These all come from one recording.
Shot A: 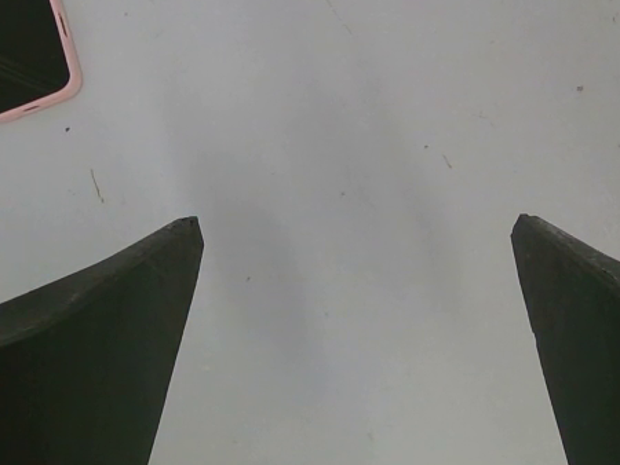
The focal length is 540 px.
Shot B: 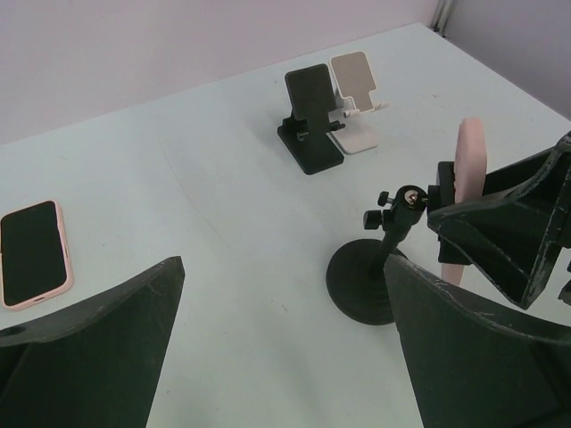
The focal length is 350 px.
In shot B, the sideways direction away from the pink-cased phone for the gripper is right.
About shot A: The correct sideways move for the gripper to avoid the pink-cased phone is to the right.
